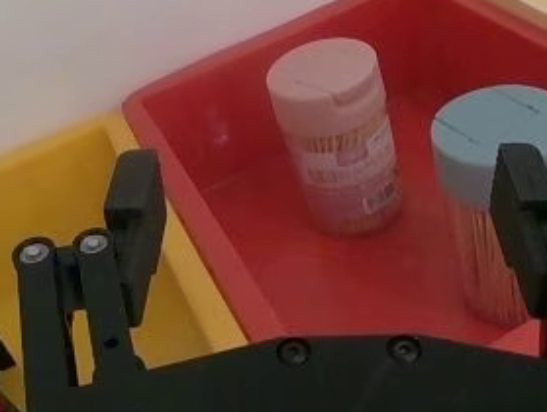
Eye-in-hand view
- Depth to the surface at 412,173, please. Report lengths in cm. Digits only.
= 41
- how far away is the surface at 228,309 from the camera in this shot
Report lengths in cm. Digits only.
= 27
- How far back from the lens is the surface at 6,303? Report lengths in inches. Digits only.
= 16
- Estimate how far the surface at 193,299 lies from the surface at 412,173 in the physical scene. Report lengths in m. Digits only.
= 0.18
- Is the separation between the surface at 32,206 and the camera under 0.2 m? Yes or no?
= No.
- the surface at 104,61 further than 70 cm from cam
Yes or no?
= No.
